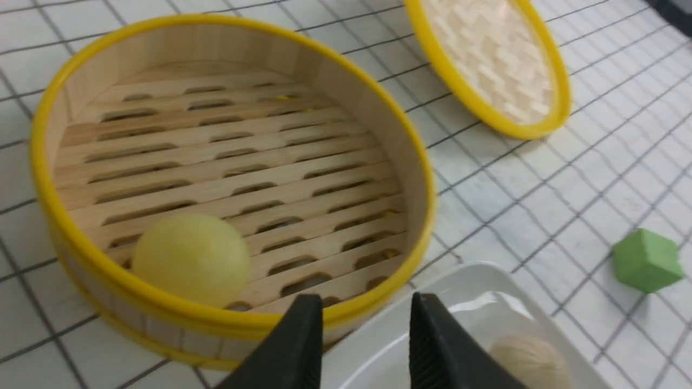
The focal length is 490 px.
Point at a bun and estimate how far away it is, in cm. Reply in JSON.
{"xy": [190, 259], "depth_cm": 23.2}
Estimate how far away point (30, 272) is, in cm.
24.2
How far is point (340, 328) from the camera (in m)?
0.248
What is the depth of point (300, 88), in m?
0.335
